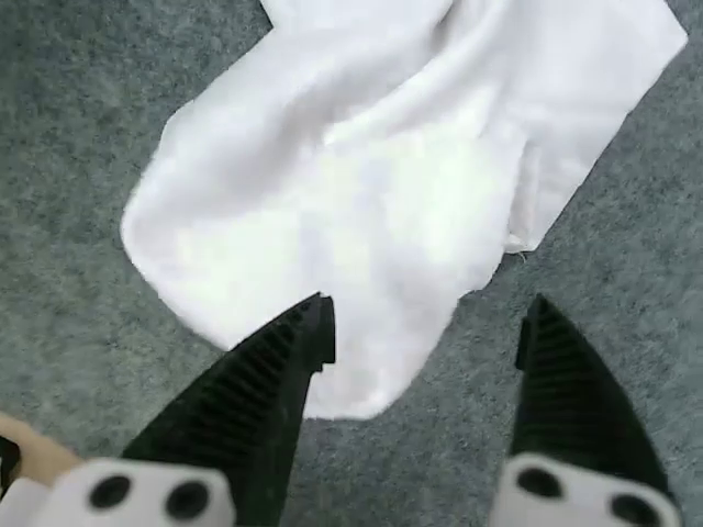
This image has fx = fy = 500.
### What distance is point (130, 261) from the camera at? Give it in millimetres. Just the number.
207

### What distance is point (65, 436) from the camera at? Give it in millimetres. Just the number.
220

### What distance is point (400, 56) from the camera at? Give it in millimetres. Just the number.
206

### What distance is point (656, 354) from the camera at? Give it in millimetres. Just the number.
274

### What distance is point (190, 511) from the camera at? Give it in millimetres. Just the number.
73

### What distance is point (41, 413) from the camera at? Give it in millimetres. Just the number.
216

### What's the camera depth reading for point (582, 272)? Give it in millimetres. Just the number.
250

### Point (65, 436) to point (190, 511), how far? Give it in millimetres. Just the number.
182

